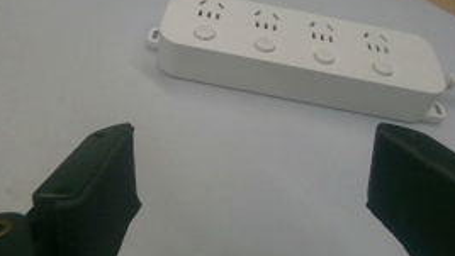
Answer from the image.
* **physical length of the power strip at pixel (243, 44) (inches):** 7.8
